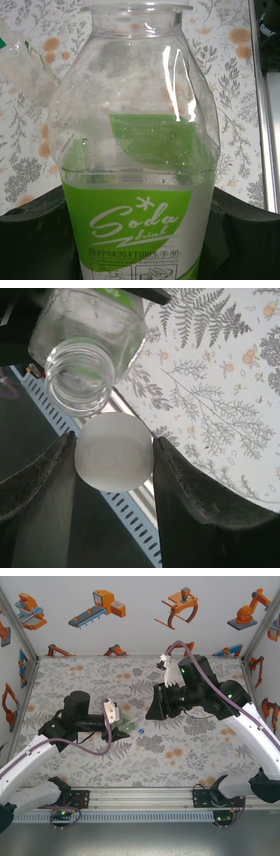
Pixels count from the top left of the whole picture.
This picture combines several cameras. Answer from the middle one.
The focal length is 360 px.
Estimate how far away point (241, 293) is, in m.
0.436
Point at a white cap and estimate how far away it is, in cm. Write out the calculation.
Position in the image: (114, 451)
Edges: (114, 412), (114, 491)
Size in pixels = 491 − 412 = 79 px
True size ≈ 3.3 cm
Distance from the camera = focal length × true size / size in pixels = 360 × 3.3 / 79 = 15.0 cm
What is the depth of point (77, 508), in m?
0.584
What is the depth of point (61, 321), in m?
0.190
